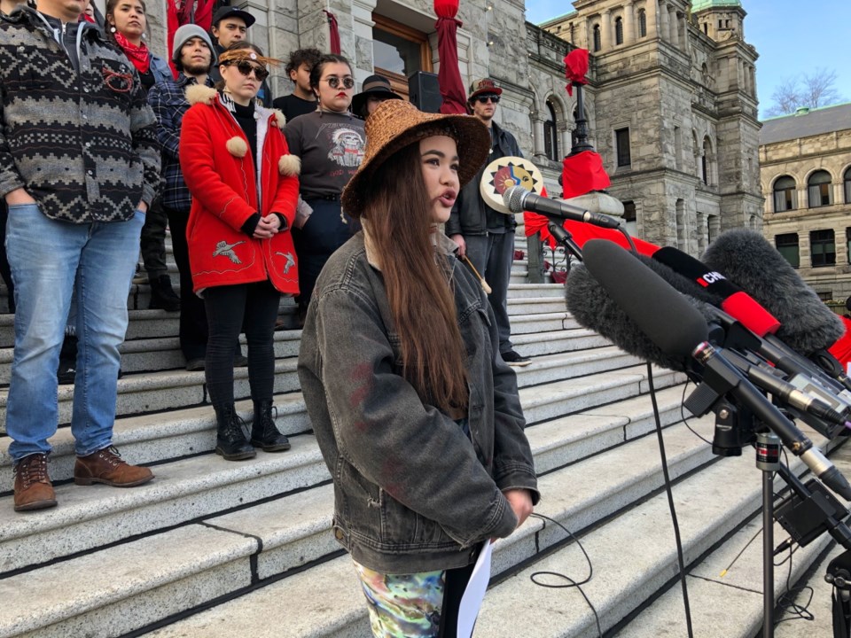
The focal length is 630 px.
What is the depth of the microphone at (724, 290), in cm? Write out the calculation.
Edge pixels: (660, 247), (776, 332)
Actual span parallel to the image plane ≈ 42.4 cm
Span in the image = √((776 − 660)² + (332 − 247)²) = 144 px
Depth = focal length × actual span / span in the image = 630 × 42.4 / 144 = 185.5 cm
